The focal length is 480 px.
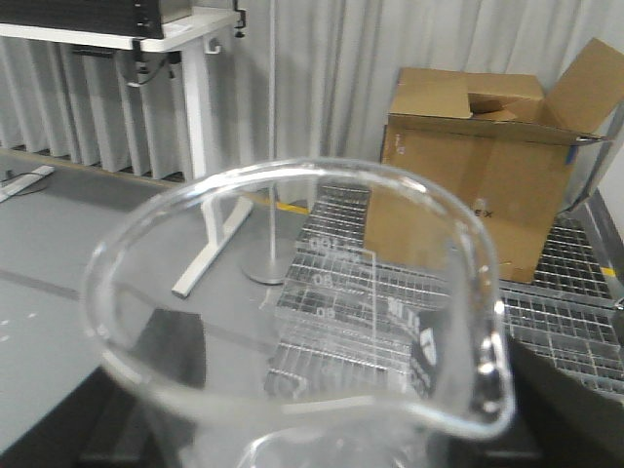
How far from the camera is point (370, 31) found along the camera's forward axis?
1.836m

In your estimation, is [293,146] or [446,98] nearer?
[446,98]

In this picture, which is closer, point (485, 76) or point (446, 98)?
point (446, 98)

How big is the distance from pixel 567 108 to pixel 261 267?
1.011 m

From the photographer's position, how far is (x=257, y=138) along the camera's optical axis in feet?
6.907

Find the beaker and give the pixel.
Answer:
(322, 293)

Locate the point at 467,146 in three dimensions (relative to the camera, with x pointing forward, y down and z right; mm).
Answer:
(1300, -193, 424)

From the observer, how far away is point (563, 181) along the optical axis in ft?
4.222

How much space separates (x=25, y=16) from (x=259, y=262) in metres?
0.947

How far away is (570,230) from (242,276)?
47.16 inches

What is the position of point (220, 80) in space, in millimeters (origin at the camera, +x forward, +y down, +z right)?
(2001, -573, -370)

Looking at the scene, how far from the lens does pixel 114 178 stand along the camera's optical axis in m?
2.379

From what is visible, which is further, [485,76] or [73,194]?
[73,194]

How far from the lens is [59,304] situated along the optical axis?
162.3 cm

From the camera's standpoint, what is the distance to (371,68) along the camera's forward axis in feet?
6.274

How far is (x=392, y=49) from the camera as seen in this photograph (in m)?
1.846

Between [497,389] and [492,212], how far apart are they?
1.379 metres

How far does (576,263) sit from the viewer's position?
62.31 inches
